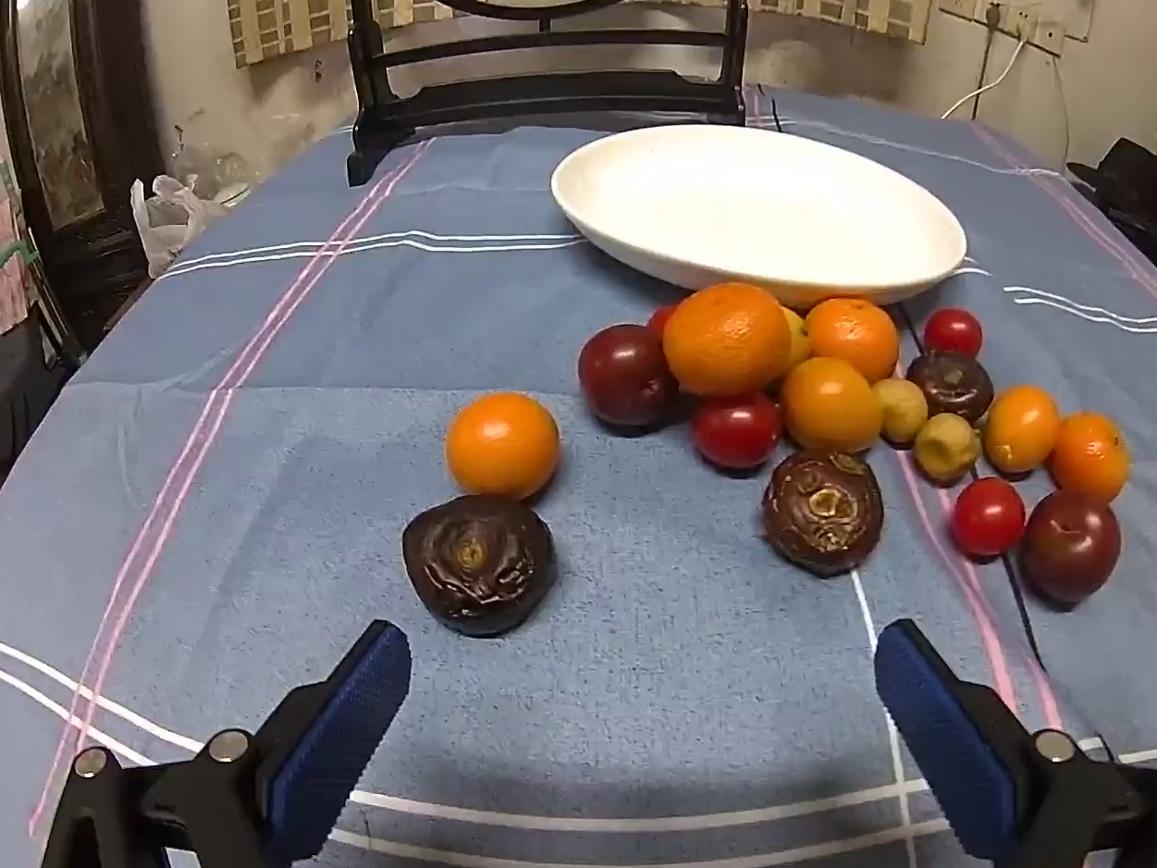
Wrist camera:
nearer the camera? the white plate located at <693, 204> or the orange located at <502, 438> The orange is nearer.
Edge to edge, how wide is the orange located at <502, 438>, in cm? The orange located at <502, 438>: about 3.8 centimetres.
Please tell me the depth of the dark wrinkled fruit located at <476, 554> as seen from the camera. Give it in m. 0.162 metres, roughly.
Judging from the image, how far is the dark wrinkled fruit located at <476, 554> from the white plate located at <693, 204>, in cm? About 29.3 centimetres apart.
